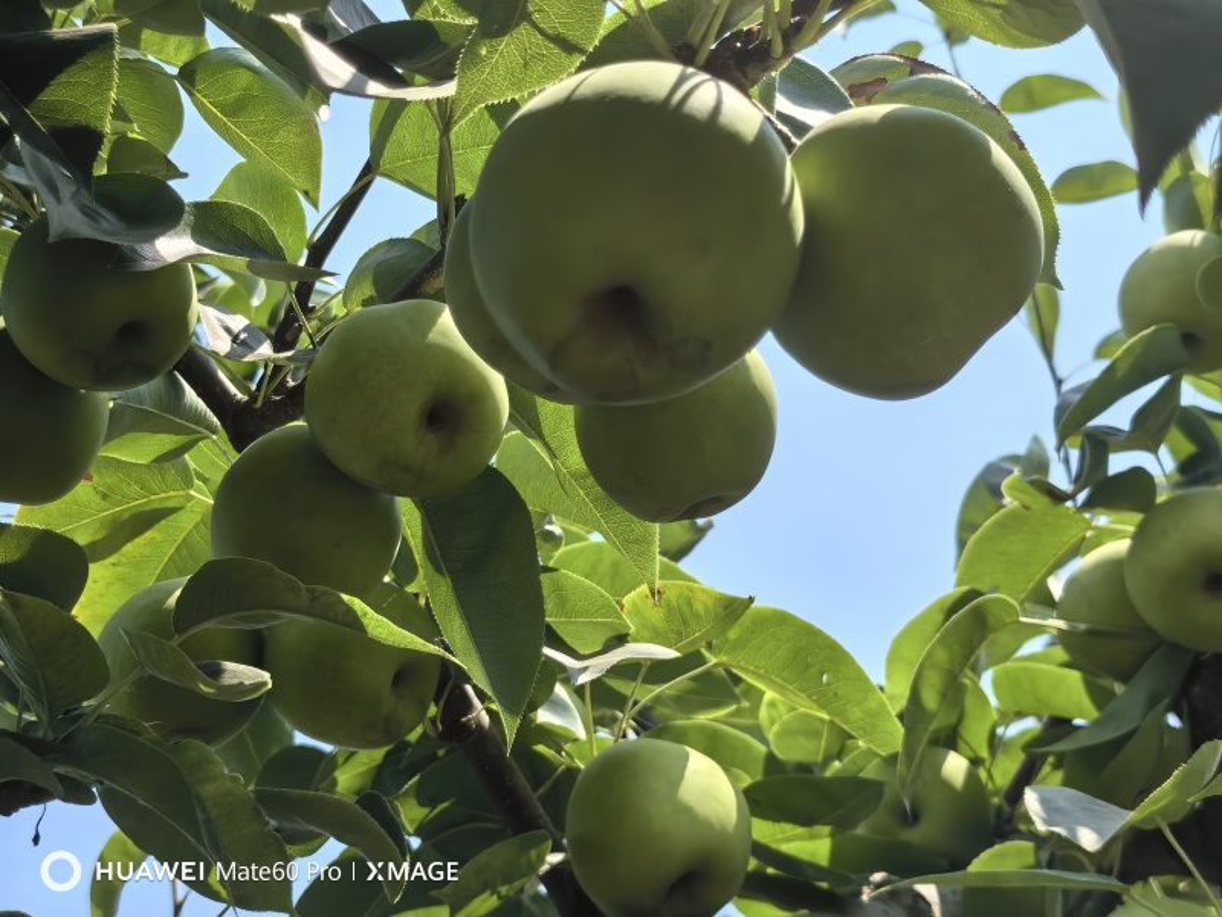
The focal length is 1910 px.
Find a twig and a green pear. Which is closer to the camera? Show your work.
Twig: at (321, 257), depth ≈ 72.3 cm
Green pear: at (636, 230), depth ≈ 44.8 cm
Comparison: 44.8 < 72.3
Answer: green pear
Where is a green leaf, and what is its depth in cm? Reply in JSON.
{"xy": [486, 584], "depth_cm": 64.3}
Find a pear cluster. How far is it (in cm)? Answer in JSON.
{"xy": [724, 263], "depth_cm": 45.7}
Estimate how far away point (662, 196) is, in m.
0.45
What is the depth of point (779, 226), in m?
0.47
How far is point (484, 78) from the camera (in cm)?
50.8
